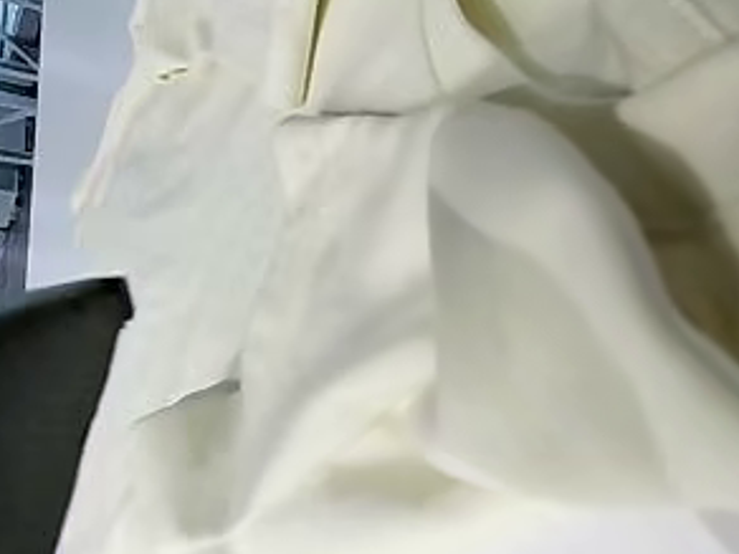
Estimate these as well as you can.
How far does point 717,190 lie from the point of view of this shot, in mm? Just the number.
78
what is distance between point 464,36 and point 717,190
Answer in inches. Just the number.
3.3
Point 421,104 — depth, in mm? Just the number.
161
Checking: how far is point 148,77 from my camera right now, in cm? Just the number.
35.3
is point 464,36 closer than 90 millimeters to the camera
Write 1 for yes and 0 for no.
0
